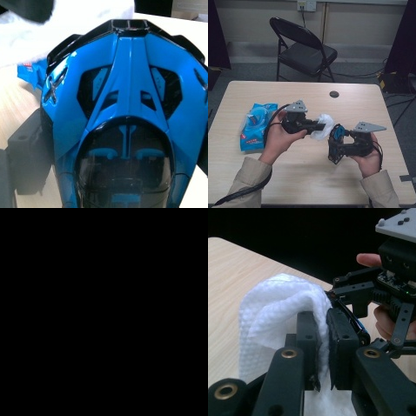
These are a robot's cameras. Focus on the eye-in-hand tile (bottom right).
Find the depth of the crumpled white textured wipe at (277, 312). Measure in inches.
3.9
i need the depth for the spot at pixel (353, 305)
Measure in inches.
8.7
Where along the depth axis is the spot at pixel (222, 359), counting from the camera? Measure in inches.
10.5
what depth is the spot at pixel (334, 288) at
Measure in inches.
8.8
I'd like to know how much farther the spot at pixel (214, 233) is than the spot at pixel (371, 275) from where the camera is. Measure in inches.
35.4
